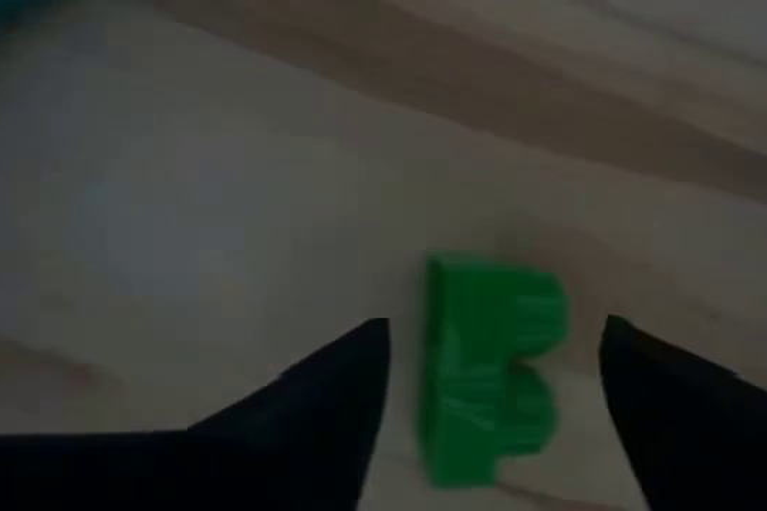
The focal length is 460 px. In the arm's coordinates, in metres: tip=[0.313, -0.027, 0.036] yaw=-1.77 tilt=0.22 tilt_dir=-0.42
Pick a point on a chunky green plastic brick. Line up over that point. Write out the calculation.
Chunky green plastic brick: pixel (483, 361)
Spot straight below the gripper: (491, 321)
Gap right in the image ≈ -0.002 m
Gap up in the image ≈ -0.011 m
Image right, in the arm's axes = (cos(yaw), sin(yaw)) = (cos(-1.77), sin(-1.77)) = (-0.198, -0.980)
Image up, in the arm's axes = (-sin(yaw), cos(yaw)) = (0.980, -0.198)
Move = gap right × image right + gap up × image up = -0.002 × (-0.198, -0.980) + (-0.011) × (0.980, -0.198) = (-0.010, 0.004) m
Target = tip + move = (0.313, -0.027) + (-0.010, 0.004) = (0.303, -0.023) m
Distance to move = √((-0.010)² + 0.004²) = 0.011 m
Lined up before the move (within 0.02 m)? 0.011 < 0.02, so yes
